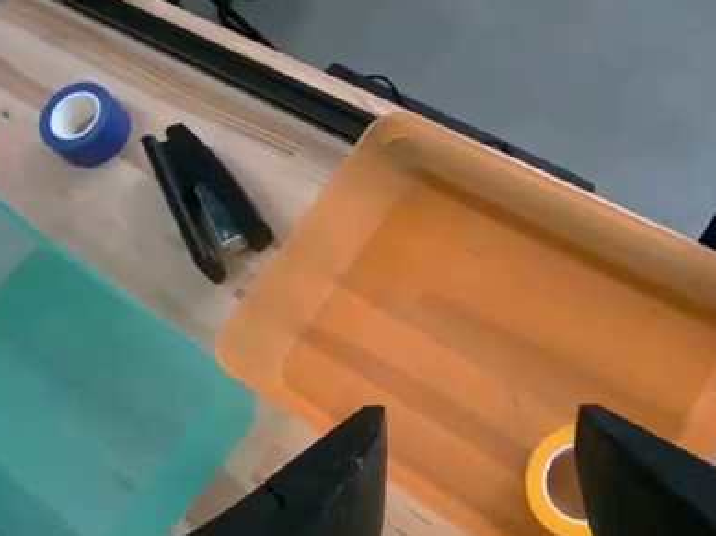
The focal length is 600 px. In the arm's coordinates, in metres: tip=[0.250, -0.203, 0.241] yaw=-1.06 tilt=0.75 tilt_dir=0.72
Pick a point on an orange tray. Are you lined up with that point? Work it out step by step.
Orange tray: pixel (468, 299)
Going straight down, the gripper lands at: (532, 512)
Error right in the picture ≈ -0.034 m
Error up in the picture ≈ 0.134 m
Picture right, in the arm's axes = (cos(yaw), sin(yaw)) = (cos(-1.06), sin(-1.06)) = (0.489, -0.872)
Picture up, in the arm's axes = (-sin(yaw), cos(yaw)) = (0.872, 0.489)
Move = error right × picture right + error up × picture up = -0.034 × (0.489, -0.872) + 0.134 × (0.872, 0.489) = (0.100, 0.095) m
Target = tip + move = (0.250, -0.203) + (0.100, 0.095) = (0.350, -0.108) m
Distance to move = √(0.100² + 0.095²) = 0.138 m
Lined up (within 0.02 m)? 0.138 ≥ 0.02, so no
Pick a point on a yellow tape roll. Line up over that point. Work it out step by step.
Yellow tape roll: pixel (554, 492)
Going straight down, the gripper lands at: (532, 512)
Error right in the picture ≈ 0.012 m
Error up in the picture ≈ 0.012 m
Picture right, in the arm's axes = (cos(yaw), sin(yaw)) = (cos(-1.06), sin(-1.06)) = (0.489, -0.872)
Picture up, in the arm's axes = (-sin(yaw), cos(yaw)) = (0.872, 0.489)
Move = error right × picture right + error up × picture up = 0.012 × (0.489, -0.872) + 0.012 × (0.872, 0.489) = (0.016, -0.005) m
Target = tip + move = (0.250, -0.203) + (0.016, -0.005) = (0.266, -0.208) m
Distance to move = √(0.016² + (-0.005)²) = 0.017 m
Already lined up (within 0.02 m)? 0.017 < 0.02, so yes
